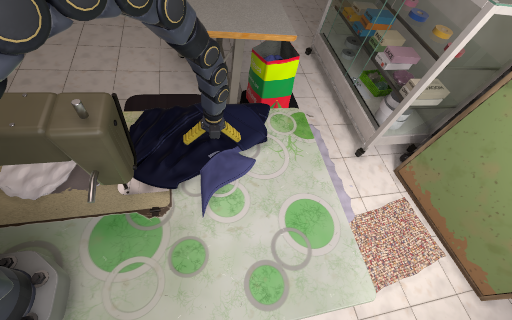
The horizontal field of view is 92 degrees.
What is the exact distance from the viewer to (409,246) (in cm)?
140.5

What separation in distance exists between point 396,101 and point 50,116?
1.676m

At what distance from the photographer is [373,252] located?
135.0 cm

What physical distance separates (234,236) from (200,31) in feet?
1.293

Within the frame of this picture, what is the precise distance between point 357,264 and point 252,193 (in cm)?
28.1

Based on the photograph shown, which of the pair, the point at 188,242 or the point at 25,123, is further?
the point at 188,242

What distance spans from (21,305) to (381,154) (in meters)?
1.907

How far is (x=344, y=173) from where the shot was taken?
5.338 feet

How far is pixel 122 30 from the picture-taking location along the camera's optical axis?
82.15 inches

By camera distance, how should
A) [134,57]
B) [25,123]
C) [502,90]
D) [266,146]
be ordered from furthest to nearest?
[134,57], [502,90], [266,146], [25,123]

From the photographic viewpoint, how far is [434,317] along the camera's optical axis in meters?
1.220

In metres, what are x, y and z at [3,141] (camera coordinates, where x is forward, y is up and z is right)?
(0.328, 0.025, -0.337)

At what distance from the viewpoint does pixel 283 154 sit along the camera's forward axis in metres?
0.679

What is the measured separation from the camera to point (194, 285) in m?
0.469

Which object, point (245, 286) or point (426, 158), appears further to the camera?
point (426, 158)

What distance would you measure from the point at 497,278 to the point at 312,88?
5.344 ft

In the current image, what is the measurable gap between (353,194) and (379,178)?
0.846 ft

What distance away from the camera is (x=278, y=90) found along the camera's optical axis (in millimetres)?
1307

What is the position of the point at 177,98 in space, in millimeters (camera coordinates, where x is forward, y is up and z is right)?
(1090, 272, -347)

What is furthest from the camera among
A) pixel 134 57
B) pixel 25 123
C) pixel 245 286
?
pixel 134 57

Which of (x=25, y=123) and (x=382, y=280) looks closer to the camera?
(x=25, y=123)

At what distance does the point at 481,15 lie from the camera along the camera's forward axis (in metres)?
0.955

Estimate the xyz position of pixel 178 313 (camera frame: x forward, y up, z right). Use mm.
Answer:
(440, -274, -139)
